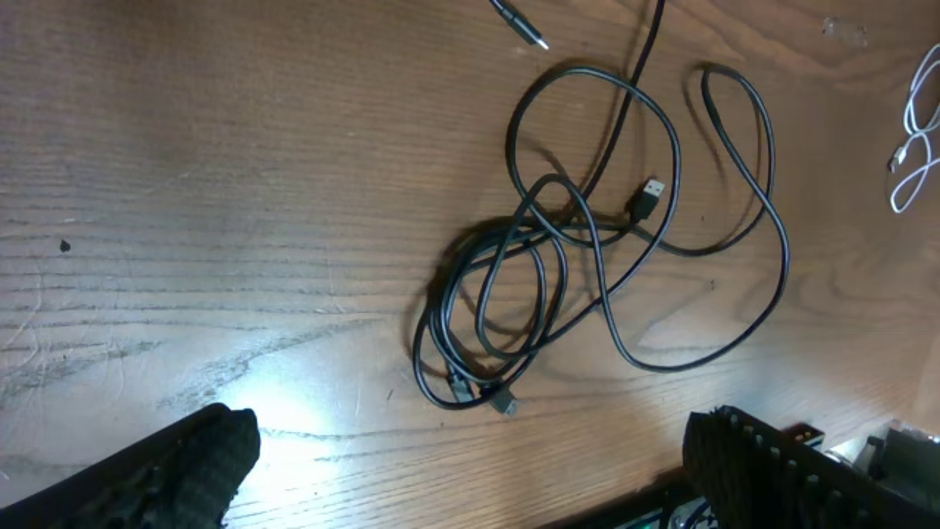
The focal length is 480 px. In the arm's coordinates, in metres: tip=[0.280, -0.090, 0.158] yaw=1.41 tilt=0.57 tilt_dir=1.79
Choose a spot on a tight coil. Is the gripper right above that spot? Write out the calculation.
Tight coil: at (478, 331)
Where the gripper would land: (296, 256)
Error right in the picture ~ 0.099 m
Error up in the picture ~ -0.056 m
Picture right, in the arm's axes = (cos(yaw), sin(yaw)) = (cos(1.41), sin(1.41)) = (0.160, 0.987)
Picture up, in the arm's axes = (-sin(yaw), cos(yaw)) = (-0.987, 0.160)
Move = error right * picture right + error up * picture up = 0.099 * (0.160, 0.987) + (-0.056) * (-0.987, 0.160) = (0.071, 0.089) m
New position = tip + move = (0.280, -0.090) + (0.071, 0.089) = (0.351, -0.001) m
Length of the move = sqrt(0.071**2 + 0.089**2) = 0.114 m
Lined up (within 0.02 m)? 0.114 >= 0.02, so no
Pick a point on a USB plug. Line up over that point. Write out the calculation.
USB plug: at (651, 194)
Where the gripper would land: (296, 256)
Error right in the picture ~ 0.239 m
Error up in the picture ~ 0.020 m
Picture right, in the arm's axes = (cos(yaw), sin(yaw)) = (cos(1.41), sin(1.41)) = (0.160, 0.987)
Picture up, in the arm's axes = (-sin(yaw), cos(yaw)) = (-0.987, 0.160)
Move = error right * picture right + error up * picture up = 0.239 * (0.160, 0.987) + 0.020 * (-0.987, 0.160) = (0.018, 0.239) m
New position = tip + move = (0.280, -0.090) + (0.018, 0.239) = (0.298, 0.149) m
Length of the move = sqrt(0.018**2 + 0.239**2) = 0.240 m
Lined up before the move (within 0.02 m)? 0.240 >= 0.02, so no
